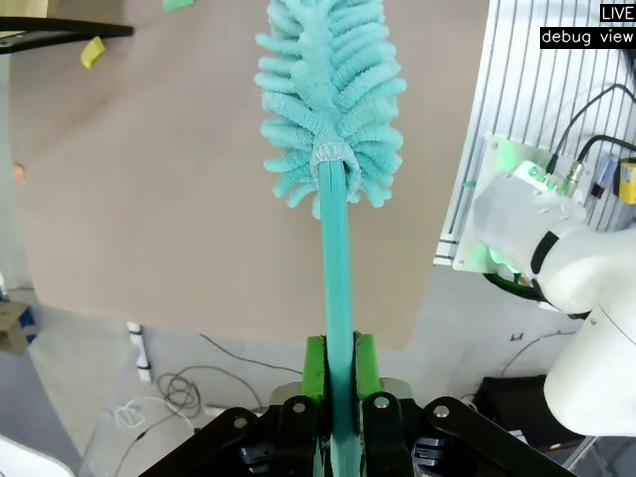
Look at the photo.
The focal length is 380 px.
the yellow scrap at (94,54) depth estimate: 0.352 m
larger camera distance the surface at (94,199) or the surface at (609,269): the surface at (94,199)
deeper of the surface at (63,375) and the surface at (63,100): the surface at (63,375)
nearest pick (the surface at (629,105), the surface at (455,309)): the surface at (629,105)
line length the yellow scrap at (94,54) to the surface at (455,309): 1.579 m
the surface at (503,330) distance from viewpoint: 1.618 m
